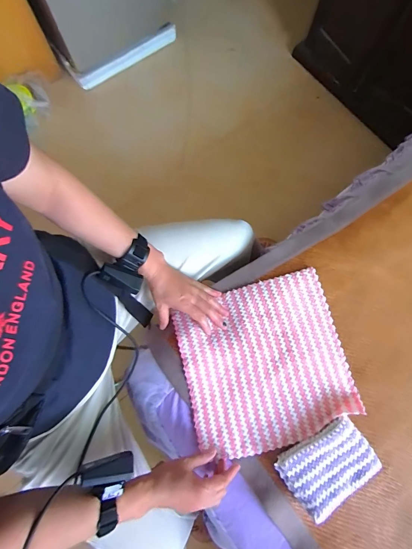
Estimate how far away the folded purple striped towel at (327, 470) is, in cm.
49.5
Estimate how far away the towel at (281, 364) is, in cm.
55.7
